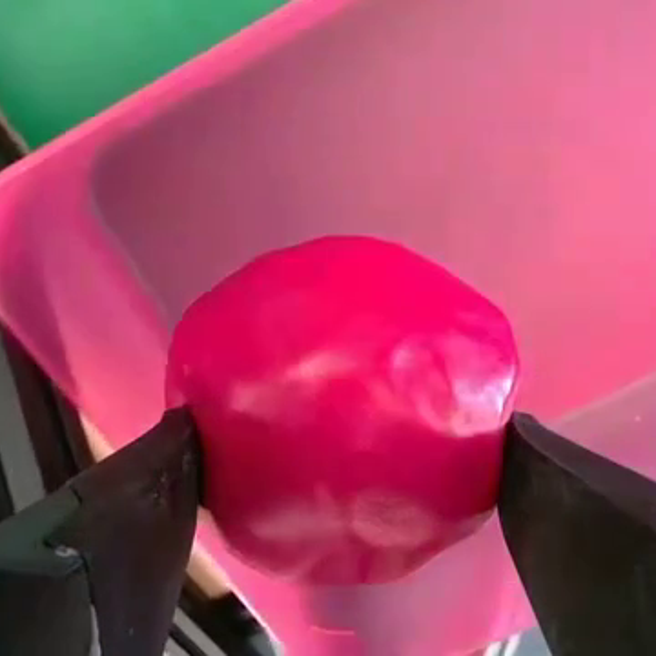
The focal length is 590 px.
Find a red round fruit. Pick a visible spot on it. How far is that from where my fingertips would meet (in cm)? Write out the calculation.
Where the fingertips would meet: at (329, 436), depth ≈ 11.0 cm
Red round fruit: at (345, 429), depth ≈ 8.5 cm
Forward = object depth - fingertip depth = 8.5 - 11.0 = -2.5 cm
Right of the fingertips ≈ 0.0 cm
Down from the fingertips ≈ -0.5 cm
Straight-line distance = sqrt(forward^2 + right^2 + down^2) = sqrt((-2.5)^2 + 0.0^2 + (-0.5)^2) = 2.5 cm
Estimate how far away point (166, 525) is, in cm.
8.3
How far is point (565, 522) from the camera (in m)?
0.075
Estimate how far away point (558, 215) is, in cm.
19.5
